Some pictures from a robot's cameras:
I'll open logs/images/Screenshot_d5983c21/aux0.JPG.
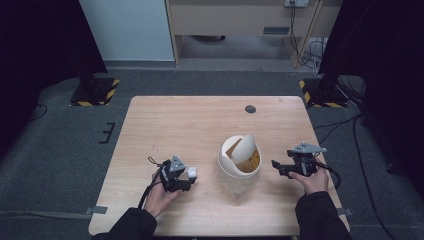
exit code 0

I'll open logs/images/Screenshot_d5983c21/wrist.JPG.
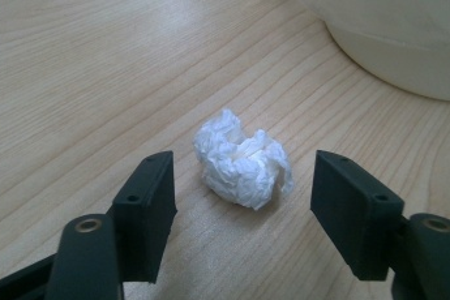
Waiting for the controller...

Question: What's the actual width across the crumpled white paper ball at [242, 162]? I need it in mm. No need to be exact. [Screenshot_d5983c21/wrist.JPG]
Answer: 31

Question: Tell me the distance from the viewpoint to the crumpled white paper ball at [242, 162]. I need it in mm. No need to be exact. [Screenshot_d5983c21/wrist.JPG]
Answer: 89

